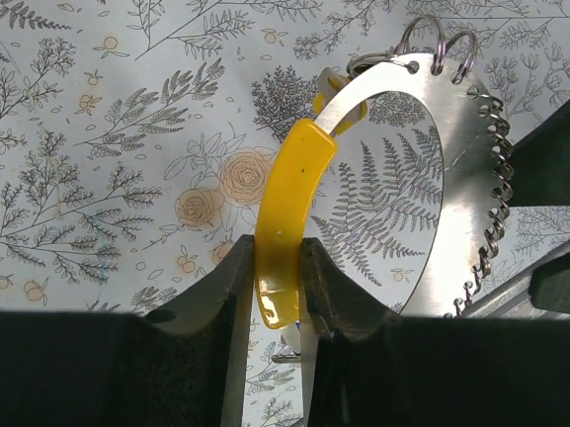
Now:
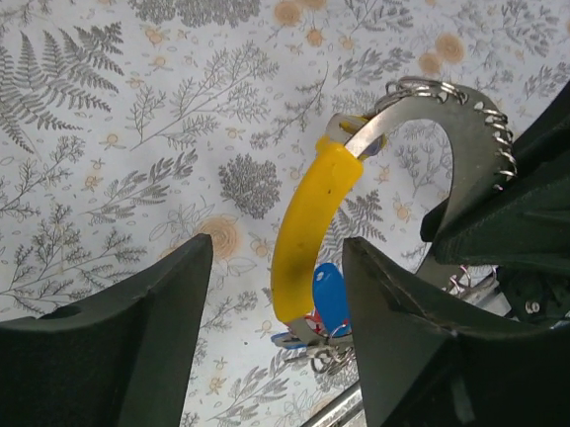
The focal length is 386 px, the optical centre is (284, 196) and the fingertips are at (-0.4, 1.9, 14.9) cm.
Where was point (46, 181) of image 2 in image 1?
[30, 100]
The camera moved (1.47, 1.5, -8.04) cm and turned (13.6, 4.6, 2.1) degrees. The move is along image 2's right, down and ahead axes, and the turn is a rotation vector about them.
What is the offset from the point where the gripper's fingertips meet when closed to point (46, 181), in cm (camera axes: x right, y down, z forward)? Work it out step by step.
Match in image 1: (30, 100)
Lens distortion: small
With the camera's turn undone = (30, 100) rotated by (-13.6, -4.6, -2.1) degrees = (-11, 201)
Parallax in x = -11 - 46 = -57 px
Pixels from centre = -11 - 284 = -295 px
Depth = (focal length · move right - pixels from centre · move ahead) / parallax = (386 · 1.47 - (-295) · (-8.04)) / (-57) = (567.42 - 2371.8) / (-57) = -1804.38 / (-57) = 31.7 cm
Right of the camera ≈ -19.9 cm
Down from the camera ≈ -1.3 cm
From the fingertips = (right, down, depth) - fingertips = (-19.9, -1.3, 31.7) - (-0.4, 1.9, 14.9) = (-19.5, -3.2, 16.8) cm
Between the fingers? no
